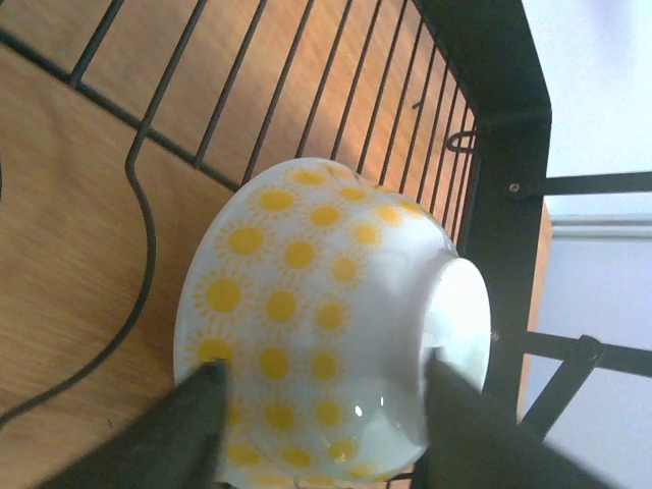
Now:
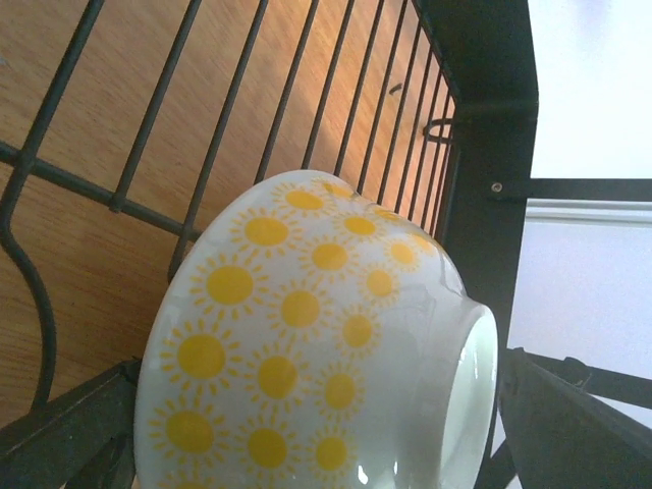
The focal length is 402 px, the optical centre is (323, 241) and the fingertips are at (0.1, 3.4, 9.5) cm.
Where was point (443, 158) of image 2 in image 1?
[463, 165]
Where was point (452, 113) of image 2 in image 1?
[471, 126]
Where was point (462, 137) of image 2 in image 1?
[481, 146]
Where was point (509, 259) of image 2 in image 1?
[528, 253]
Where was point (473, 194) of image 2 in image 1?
[492, 195]
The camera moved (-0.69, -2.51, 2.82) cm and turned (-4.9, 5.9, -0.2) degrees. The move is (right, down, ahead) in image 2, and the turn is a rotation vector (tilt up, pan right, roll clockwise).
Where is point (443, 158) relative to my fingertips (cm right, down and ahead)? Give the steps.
In image 1: (463, 165)
Lens distortion: small
Without the rotation = (463, 165) rotated by (4.9, -5.9, 0.2) degrees = (421, 132)
Disparity in y = 132 - 158 = -26 px
Pixels from centre = 132 - 241 = -109 px
Depth = (focal length * move down - pixels from centre * move ahead) / disparity = (402 * (-2.51) - (-109) * 2.82) / (-26) = (-1009.02 - (-307.38)) / (-26) = -701.64 / (-26) = 27.0 cm
Right of the camera = (x - centre x) * depth / focal length = (443 - 323) * 27.0 / 402 = 8.1 cm
Down from the camera = (y - centre y) * depth / focal length = (158 - 241) * 27.0 / 402 = -5.6 cm
Offset = (right, down, depth) - fingertips = (8.1, -5.6, 27.0) - (0.1, 3.4, 9.5) = (8.0, -9.0, 17.5) cm
Between the fingers? no
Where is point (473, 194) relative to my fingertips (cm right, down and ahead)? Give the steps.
In image 1: (492, 195)
Lens distortion: small
Without the rotation = (492, 195) rotated by (4.9, -5.9, 0.2) degrees = (447, 163)
Disparity in y = 163 - 194 = -31 px
Pixels from centre = 163 - 241 = -78 px
Depth = (focal length * move down - pixels from centre * move ahead) / disparity = (402 * (-2.51) - (-78) * 2.82) / (-31) = (-1009.02 - (-219.96)) / (-31) = -789.06 / (-31) = 25.5 cm
Right of the camera = (x - centre x) * depth / focal length = (473 - 323) * 25.5 / 402 = 9.5 cm
Down from the camera = (y - centre y) * depth / focal length = (194 - 241) * 25.5 / 402 = -3.0 cm
Offset = (right, down, depth) - fingertips = (9.5, -3.0, 25.5) - (0.1, 3.4, 9.5) = (9.4, -6.4, 16.0) cm
Between the fingers? no
